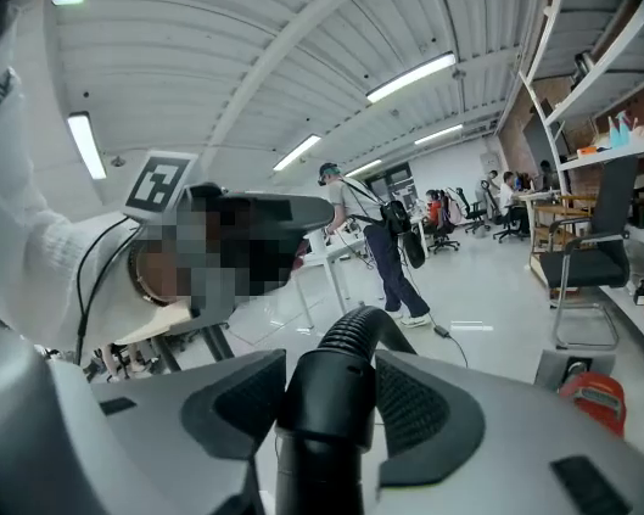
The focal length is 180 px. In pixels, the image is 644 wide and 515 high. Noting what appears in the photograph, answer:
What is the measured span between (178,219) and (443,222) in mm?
3745

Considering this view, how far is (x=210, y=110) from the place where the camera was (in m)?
1.80

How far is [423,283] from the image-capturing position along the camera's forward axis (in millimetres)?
2134

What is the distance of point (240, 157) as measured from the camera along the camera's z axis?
330.1 centimetres

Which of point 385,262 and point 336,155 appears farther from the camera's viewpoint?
point 336,155

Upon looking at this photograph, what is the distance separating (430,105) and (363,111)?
1497 millimetres

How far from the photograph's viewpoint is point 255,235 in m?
0.14

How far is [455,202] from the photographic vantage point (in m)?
2.81

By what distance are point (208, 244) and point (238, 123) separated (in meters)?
3.19

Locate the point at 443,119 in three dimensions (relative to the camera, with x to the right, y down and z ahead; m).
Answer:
(2.911, -3.347, 3.334)

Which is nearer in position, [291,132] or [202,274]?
[202,274]

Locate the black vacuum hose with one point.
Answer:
[324, 477]

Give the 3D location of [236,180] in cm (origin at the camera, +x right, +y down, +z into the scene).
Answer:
(-219.1, -197.1, 431.9)

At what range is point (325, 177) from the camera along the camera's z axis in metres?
1.69

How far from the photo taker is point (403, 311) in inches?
61.69

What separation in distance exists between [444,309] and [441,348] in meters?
0.53

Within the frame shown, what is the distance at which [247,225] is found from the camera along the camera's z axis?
137 mm

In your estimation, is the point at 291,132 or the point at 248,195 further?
the point at 291,132
